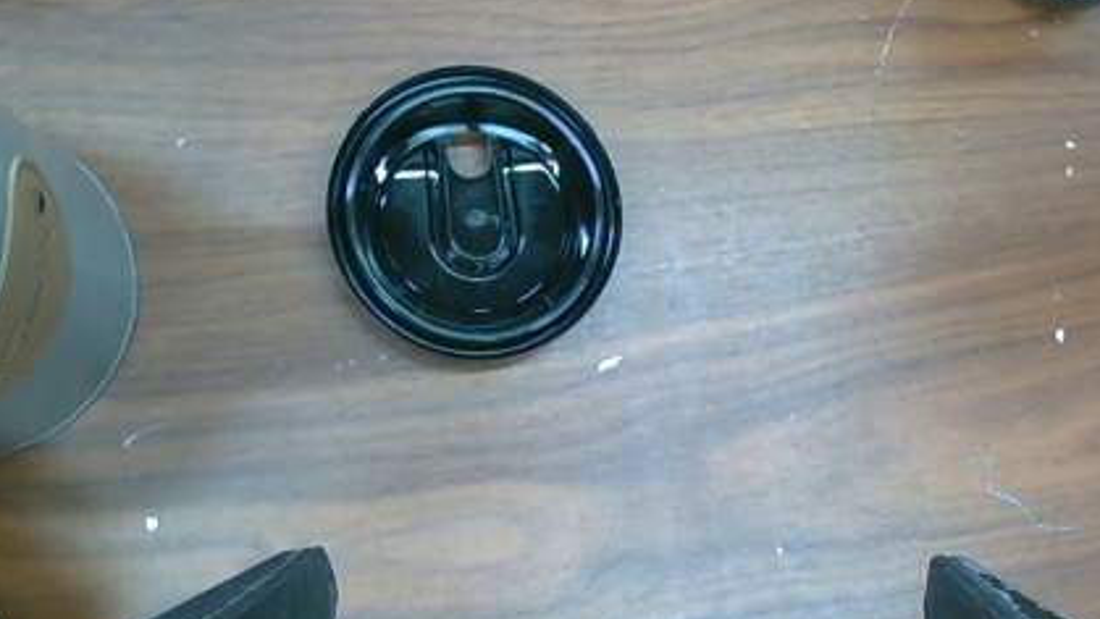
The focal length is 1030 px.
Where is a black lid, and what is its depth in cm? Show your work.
Pixel: (473, 216)
Opposite edges: (329, 213), (618, 213)
Apparent size = 618 - 329 = 289 px
Physical size ≈ 8.8 cm
Depth = focal length · physical size / apparent size = 1030 · 8.8 / 289 = 31.4 cm
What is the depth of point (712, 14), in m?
0.359
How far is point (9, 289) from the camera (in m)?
0.214
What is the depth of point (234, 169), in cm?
31.9
